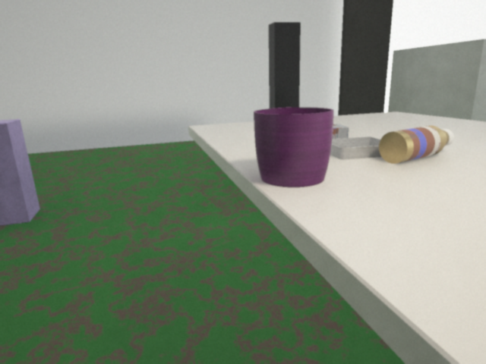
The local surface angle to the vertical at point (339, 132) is 1 deg.
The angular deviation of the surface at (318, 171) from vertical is 10 deg.
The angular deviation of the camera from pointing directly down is 73 deg.
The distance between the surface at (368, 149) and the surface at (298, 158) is 8.3 inches.
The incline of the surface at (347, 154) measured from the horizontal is 90 deg.
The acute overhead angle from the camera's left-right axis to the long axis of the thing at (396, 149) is 31 deg.
